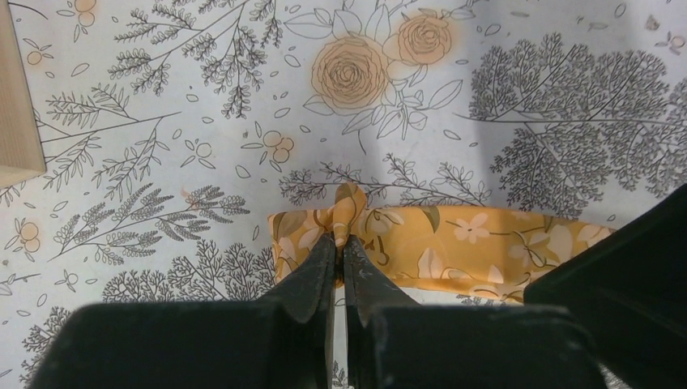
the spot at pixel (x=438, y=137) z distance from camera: 17cm
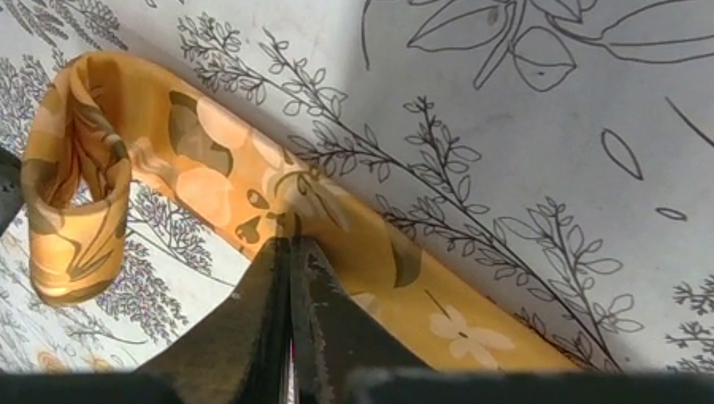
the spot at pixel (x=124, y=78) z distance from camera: 15cm
